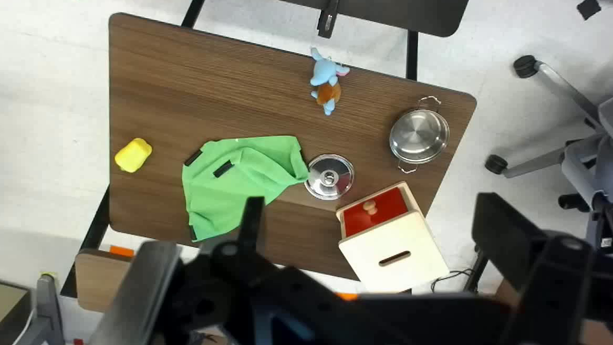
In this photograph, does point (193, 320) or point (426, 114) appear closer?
point (193, 320)

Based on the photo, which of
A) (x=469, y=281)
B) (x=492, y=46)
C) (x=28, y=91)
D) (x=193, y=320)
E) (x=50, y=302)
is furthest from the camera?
(x=50, y=302)

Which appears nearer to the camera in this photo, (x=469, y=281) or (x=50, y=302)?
(x=469, y=281)

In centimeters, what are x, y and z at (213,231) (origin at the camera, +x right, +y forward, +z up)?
(-18.6, 77.0, -11.7)

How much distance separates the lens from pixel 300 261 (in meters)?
0.81

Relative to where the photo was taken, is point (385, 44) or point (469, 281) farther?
point (469, 281)

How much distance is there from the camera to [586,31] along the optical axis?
3.867 ft

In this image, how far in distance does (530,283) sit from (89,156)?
163.4cm

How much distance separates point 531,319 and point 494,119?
55.14 inches

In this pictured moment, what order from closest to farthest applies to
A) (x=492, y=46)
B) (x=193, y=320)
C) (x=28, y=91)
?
(x=193, y=320), (x=492, y=46), (x=28, y=91)

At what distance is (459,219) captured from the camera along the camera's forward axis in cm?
152.6

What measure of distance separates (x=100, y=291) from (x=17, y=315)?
4.941 ft

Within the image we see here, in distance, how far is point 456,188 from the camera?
1.46 meters

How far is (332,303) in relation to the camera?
0.281ft

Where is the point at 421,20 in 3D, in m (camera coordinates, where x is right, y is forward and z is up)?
(0.175, 0.583, 0.232)

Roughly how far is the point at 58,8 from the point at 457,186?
149.9 centimetres

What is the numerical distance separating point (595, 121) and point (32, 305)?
2.46m

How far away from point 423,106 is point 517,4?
0.79 metres

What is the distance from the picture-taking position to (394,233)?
2.057ft

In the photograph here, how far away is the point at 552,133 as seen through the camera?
52.51 inches

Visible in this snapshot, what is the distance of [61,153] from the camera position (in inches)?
57.83

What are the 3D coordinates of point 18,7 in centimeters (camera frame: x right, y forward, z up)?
(-92.6, 123.5, 53.2)

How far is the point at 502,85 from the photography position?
1.27m
